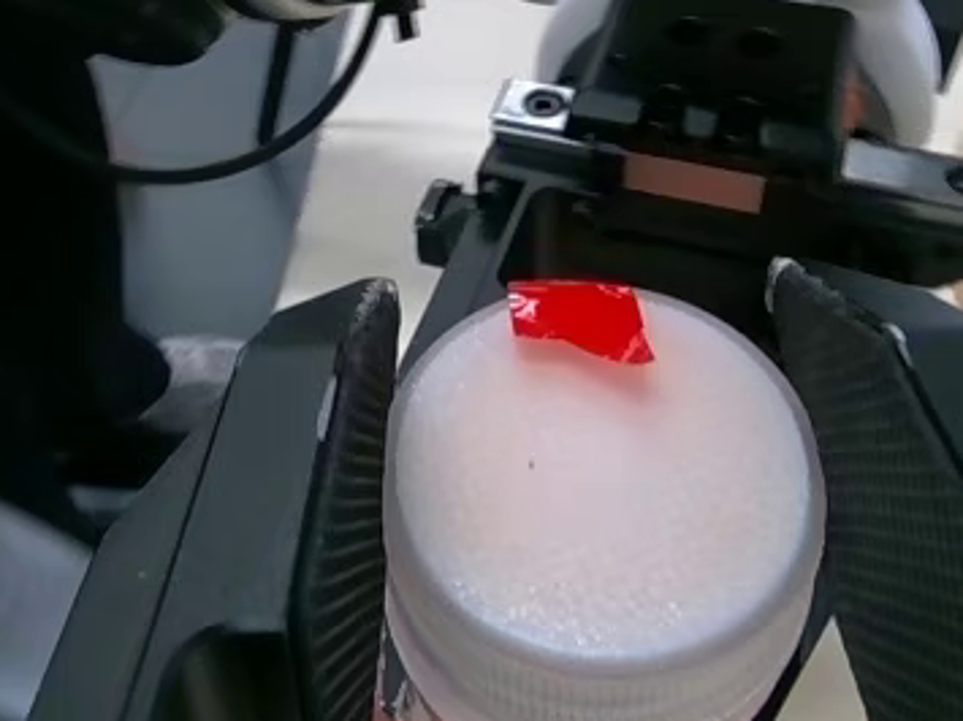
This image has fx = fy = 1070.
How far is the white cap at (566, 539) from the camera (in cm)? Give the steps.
Actual size ≈ 3.4 cm
Endpoints: (386, 539), (820, 539)
Size in pixels = 820 - 386 = 434 px
Depth = focal length × actual size / size in pixels = 1070 × 3.4 / 434 = 8.4 cm
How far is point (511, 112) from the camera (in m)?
0.146
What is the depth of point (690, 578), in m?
0.081
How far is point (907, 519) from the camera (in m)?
0.073
